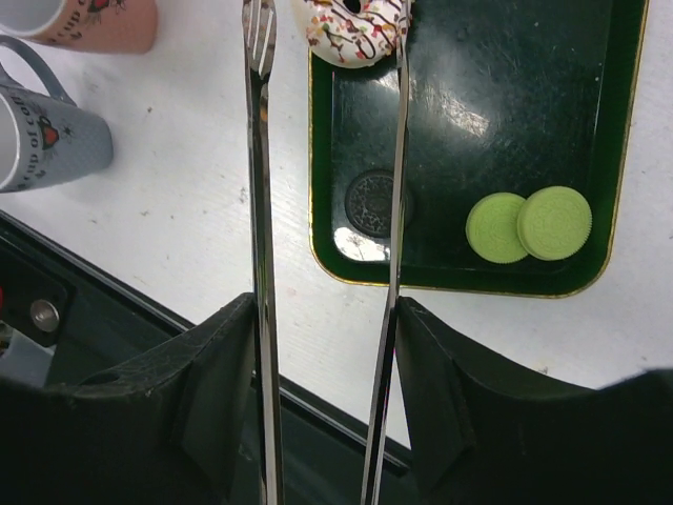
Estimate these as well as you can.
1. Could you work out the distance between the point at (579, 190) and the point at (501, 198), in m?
About 0.047 meters.
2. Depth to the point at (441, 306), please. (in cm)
About 28.8 centimeters.
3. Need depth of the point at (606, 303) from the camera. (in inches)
About 10.3 inches.
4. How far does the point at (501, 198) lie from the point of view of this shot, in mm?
About 254 millimeters.
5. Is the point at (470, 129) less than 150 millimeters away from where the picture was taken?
No.
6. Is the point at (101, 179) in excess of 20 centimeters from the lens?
Yes.
